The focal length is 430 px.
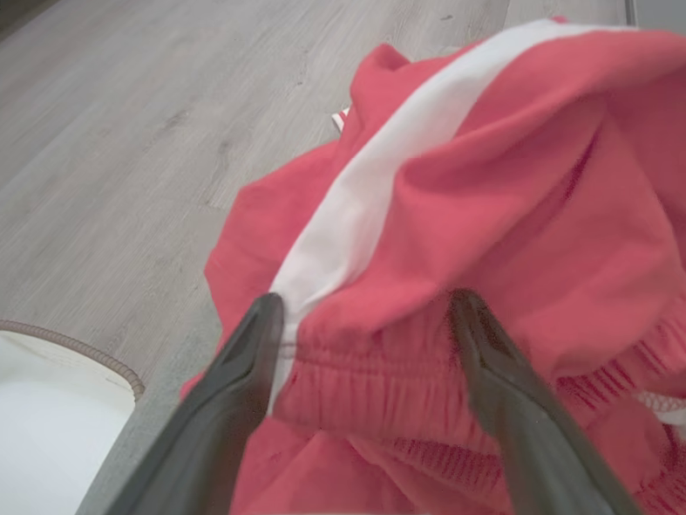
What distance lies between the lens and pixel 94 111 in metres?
1.063

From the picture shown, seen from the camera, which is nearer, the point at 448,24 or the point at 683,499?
the point at 683,499

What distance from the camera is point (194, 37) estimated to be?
122.6 cm

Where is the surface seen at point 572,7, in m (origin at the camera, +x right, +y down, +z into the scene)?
(0.599, -0.655, 1.077)

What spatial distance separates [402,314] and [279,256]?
5.8 centimetres

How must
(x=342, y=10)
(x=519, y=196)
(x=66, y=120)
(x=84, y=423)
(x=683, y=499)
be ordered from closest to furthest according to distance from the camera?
(x=519, y=196) → (x=683, y=499) → (x=84, y=423) → (x=66, y=120) → (x=342, y=10)

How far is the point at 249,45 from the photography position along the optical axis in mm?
1158

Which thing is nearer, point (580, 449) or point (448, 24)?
point (580, 449)

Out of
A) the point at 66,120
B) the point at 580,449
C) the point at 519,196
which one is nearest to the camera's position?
the point at 580,449

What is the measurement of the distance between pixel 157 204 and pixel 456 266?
84.6cm

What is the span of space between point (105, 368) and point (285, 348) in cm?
45.2

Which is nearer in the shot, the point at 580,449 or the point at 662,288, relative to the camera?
the point at 580,449

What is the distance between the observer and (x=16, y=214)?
876mm

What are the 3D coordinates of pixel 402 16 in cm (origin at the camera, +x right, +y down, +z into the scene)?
(16.2, -65.5, 115.5)

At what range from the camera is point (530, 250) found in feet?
0.330

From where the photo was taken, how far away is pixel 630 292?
9.5 centimetres

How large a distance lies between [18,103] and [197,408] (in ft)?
4.641

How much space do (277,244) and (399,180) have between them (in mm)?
54

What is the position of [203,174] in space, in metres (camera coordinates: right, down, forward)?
(-0.278, -0.167, 0.872)

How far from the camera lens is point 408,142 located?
10.3cm

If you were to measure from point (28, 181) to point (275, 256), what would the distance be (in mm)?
1041

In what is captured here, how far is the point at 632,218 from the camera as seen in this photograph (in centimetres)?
9.6

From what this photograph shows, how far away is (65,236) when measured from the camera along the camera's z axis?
0.820 meters
